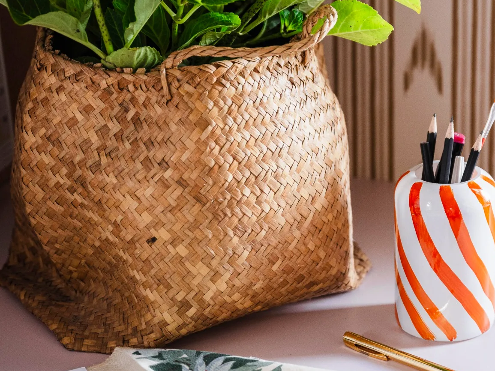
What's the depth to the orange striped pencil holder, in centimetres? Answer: About 113.8 cm.
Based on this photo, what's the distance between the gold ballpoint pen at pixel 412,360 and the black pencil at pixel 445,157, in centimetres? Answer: About 16.7 cm.
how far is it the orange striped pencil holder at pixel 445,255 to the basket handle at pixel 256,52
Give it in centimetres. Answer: About 22.2 cm.
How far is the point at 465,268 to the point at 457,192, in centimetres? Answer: About 6.3 cm.
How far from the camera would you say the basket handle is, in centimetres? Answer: About 113.2 cm.
